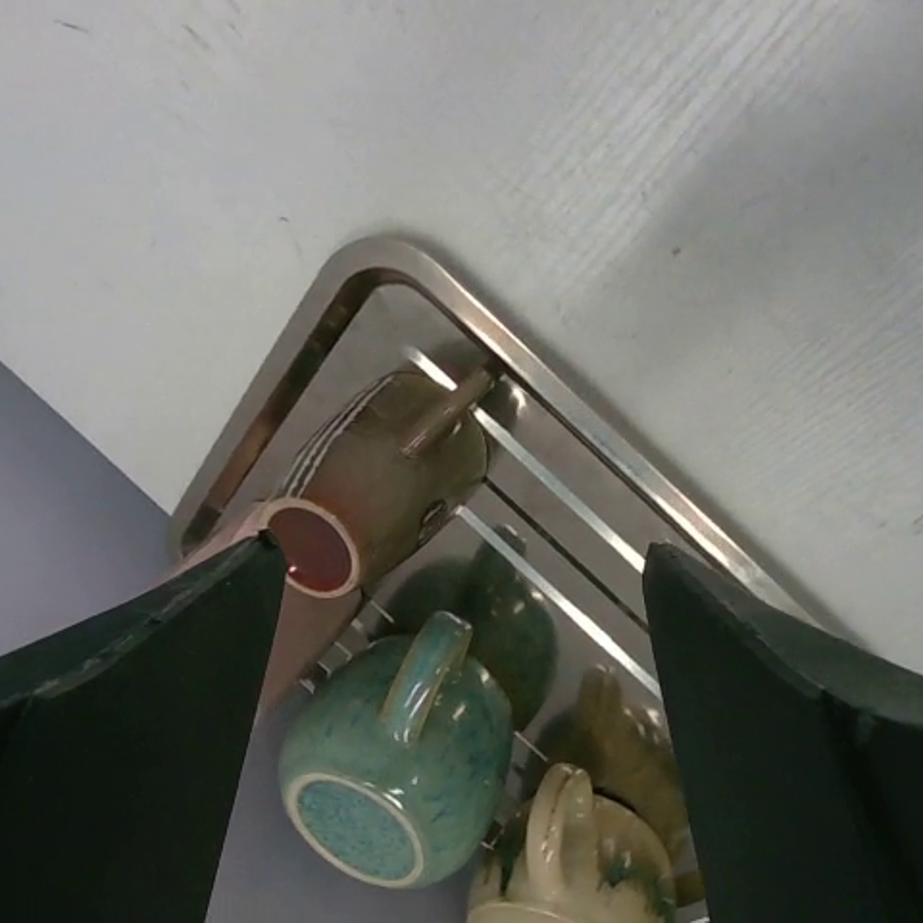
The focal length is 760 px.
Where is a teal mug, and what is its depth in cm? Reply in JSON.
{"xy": [393, 760], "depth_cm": 31.6}
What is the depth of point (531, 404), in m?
0.301
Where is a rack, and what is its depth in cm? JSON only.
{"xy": [377, 262], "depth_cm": 28.7}
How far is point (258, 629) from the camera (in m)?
0.137
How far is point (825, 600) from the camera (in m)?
0.293
